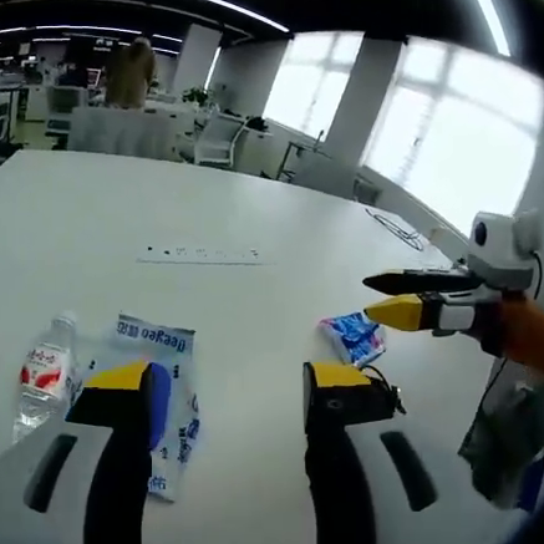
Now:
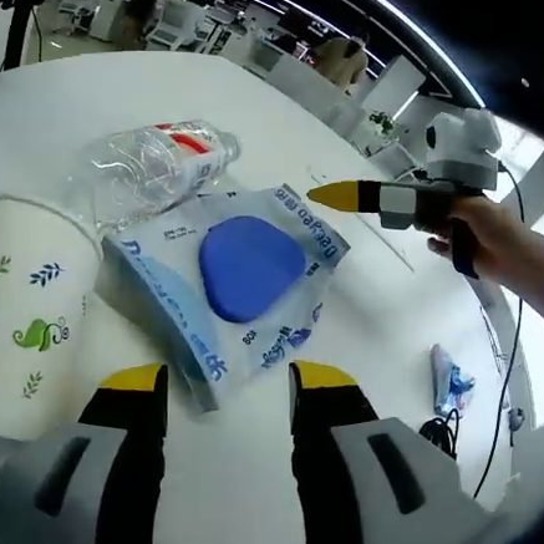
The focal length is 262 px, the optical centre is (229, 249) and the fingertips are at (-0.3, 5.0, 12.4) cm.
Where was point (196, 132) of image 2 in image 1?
[45, 364]
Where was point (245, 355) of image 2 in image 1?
[170, 465]
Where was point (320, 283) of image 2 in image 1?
[186, 378]
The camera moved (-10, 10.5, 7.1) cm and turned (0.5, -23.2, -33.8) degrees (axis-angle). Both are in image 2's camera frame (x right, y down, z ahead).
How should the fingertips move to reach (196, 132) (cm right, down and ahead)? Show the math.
In image 1: (45, 364)
Lens distortion: noticeable, but triangulation still works here
With the camera's turn undone = (45, 364) rotated by (-0.5, 23.2, 33.8) degrees = (144, 272)
Shift in y = 272 − 132 = 140 px
Pixels from centre = 272 − 249 = 23 px
Depth = (focal length × move down − pixels from centre × move ahead) / shift = (262 × 10.5 − 23 × 7.1) / 140 = (2751 − 163.3) / 140 = 2587.7 / 140 = 18.5 cm
Right of the camera ≈ -2.5 cm
Down from the camera ≈ -8.9 cm
From the fingertips = (right, down, depth) − fingertips = (-2.5, -8.9, 18.5) − (-0.3, 5.0, 12.4) = (-2.2, -13.9, 6.1) cm
Between the fingers? no
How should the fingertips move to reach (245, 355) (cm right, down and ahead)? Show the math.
In image 1: (170, 465)
Lens distortion: too large to triangulate
Depth by eye ≈ 14.8 cm
Right of the camera ≈ 1.0 cm
Down from the camera ≈ 6.3 cm
From the fingertips = (right, down, depth) − fingertips = (1.0, 6.3, 14.8) − (-0.3, 5.0, 12.4) = (1.3, 1.3, 2.4) cm
Between the fingers? no
